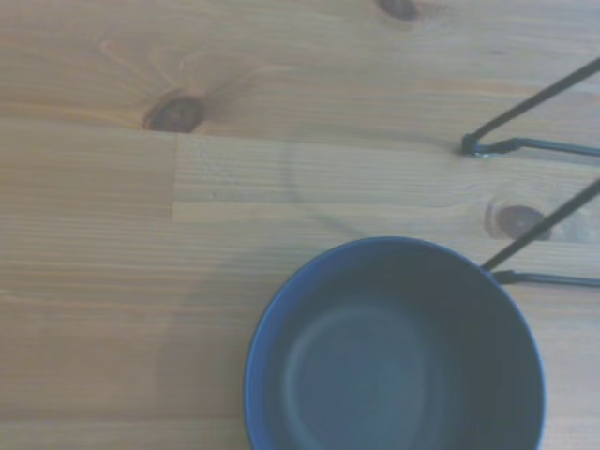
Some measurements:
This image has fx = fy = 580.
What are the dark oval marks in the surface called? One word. Knots
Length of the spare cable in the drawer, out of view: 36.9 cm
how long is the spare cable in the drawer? 36.9 cm
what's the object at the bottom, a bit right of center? It's a dark blue round bowl.
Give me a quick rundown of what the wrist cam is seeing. A dark blue bowl sits on a light wooden surface, partly cut off by the bottom of the frame. Dark thin bars or wires come in from the right edge, and soft shadows fall across the wood.
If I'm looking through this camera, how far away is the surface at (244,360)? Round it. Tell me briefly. Estimated at 11 inches.
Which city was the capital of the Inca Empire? Cusco was the capital of the Inca Empire.
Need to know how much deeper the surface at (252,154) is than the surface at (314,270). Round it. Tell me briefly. 2 inches farther.
